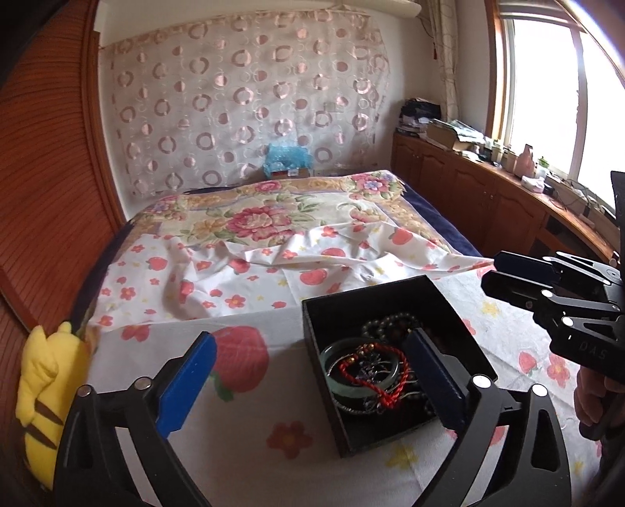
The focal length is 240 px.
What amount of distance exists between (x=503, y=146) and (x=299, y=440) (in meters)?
1.955

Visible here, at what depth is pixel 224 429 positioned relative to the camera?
0.158 m

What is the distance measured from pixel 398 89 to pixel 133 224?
2211mm

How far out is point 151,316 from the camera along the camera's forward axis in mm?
514

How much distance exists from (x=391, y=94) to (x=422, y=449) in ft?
7.502

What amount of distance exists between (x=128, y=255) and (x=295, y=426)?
857 mm

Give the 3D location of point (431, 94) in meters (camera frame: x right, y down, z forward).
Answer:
(1.079, -1.550, 1.576)

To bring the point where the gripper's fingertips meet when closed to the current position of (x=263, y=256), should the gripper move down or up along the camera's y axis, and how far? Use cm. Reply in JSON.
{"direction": "up", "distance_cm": 6.5}

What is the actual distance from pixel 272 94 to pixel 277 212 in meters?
1.168

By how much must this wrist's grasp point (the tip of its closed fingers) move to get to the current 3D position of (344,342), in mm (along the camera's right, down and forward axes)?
(31, 38, 87)

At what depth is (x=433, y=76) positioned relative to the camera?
1.435 m

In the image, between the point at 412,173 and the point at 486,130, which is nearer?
the point at 486,130

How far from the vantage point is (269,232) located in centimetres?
90.5

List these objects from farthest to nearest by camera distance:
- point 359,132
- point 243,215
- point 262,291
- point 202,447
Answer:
point 359,132 → point 243,215 → point 262,291 → point 202,447

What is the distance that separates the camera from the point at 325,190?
3.938 ft

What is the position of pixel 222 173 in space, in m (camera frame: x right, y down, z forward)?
(-0.728, -0.747, 1.764)

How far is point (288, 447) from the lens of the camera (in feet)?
0.492

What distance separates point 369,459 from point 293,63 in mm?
2075

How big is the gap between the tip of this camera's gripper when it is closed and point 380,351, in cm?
10.1

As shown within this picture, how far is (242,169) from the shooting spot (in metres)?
1.795

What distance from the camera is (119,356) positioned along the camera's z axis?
7.76 inches

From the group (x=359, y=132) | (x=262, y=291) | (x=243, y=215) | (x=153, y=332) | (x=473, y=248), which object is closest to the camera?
(x=153, y=332)

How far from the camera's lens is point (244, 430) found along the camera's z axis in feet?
0.522

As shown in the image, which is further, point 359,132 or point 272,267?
point 359,132

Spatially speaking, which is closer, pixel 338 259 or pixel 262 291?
pixel 262 291

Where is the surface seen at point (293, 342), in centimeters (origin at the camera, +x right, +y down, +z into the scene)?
(-1.9, 7.7, 23.1)

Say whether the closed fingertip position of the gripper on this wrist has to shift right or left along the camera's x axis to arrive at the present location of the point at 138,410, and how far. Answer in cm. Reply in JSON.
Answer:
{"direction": "left", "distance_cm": 5.2}
